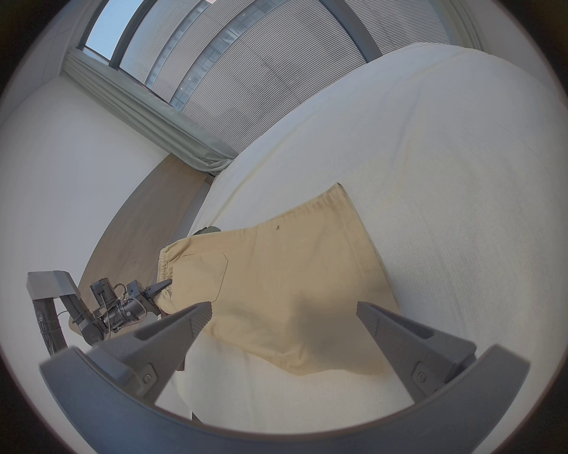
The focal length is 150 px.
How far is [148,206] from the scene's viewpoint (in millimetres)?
806

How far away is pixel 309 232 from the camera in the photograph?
242mm

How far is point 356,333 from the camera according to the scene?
5.20 inches

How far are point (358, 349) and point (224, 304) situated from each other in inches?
8.64

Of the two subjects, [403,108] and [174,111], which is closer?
[403,108]

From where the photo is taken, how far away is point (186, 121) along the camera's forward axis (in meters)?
0.904

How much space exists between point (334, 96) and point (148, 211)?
1.222m

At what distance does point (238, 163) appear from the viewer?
951 millimetres

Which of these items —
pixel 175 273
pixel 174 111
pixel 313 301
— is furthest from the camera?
pixel 174 111

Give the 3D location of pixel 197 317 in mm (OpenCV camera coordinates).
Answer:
(-49, 50, 72)

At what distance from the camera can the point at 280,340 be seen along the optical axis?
17.4 centimetres

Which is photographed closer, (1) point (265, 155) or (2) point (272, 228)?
(2) point (272, 228)

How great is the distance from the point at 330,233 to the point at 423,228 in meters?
0.121

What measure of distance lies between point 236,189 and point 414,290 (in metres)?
0.652

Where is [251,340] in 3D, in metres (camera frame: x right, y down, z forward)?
(-0.046, 0.160, 0.186)

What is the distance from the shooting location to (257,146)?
87.9 cm

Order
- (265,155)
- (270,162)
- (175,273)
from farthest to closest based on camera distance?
(265,155) > (270,162) > (175,273)

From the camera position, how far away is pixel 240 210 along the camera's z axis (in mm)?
491

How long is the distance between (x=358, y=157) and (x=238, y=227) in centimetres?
35.7

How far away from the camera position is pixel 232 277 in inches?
10.75

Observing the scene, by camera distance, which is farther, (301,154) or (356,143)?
(301,154)

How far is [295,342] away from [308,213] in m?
0.199

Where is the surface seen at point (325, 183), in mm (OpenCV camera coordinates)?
(80, -85, 280)
